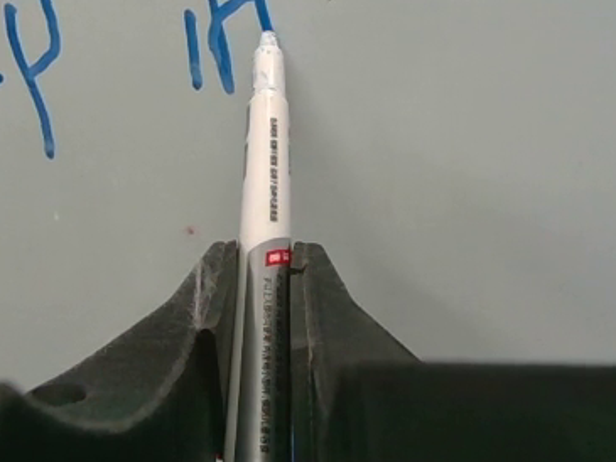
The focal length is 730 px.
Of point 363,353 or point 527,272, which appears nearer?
point 363,353

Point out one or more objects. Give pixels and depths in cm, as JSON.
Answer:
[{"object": "white marker pen", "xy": [265, 199], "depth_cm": 14.4}]

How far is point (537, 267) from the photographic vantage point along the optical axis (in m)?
0.218

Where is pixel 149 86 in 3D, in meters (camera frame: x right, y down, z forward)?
(-0.044, -0.040, 0.200)

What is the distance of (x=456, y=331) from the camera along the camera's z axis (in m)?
0.231

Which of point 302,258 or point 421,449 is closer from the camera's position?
point 421,449

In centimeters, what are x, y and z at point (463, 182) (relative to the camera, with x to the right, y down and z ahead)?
(4.4, -1.4, 20.6)

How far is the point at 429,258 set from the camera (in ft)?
0.718

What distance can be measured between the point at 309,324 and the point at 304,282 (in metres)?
0.019

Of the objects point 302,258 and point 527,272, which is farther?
point 527,272

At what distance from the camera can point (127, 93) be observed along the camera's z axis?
0.661 feet

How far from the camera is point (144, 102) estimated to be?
0.663ft

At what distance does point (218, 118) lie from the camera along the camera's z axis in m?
0.203

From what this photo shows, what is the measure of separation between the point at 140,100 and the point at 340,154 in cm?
5.8

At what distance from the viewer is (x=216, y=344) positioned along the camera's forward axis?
0.331 feet

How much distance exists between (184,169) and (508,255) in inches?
3.85

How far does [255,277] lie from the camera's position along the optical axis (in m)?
0.130

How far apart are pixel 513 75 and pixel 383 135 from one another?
0.038 meters
